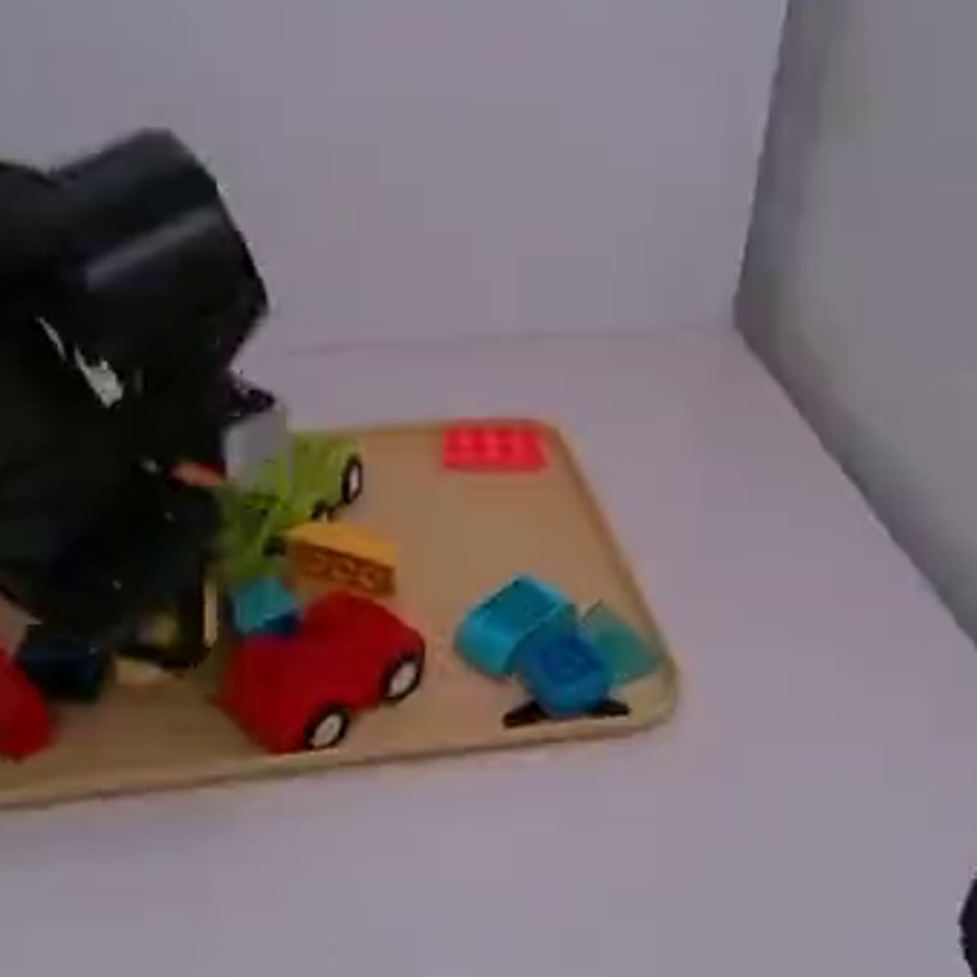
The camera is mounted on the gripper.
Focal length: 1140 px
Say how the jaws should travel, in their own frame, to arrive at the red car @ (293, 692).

6.4 centimeters to the left, 24.1 centimeters down, 35.1 centimeters forward

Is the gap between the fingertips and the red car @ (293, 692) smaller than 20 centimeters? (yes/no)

no

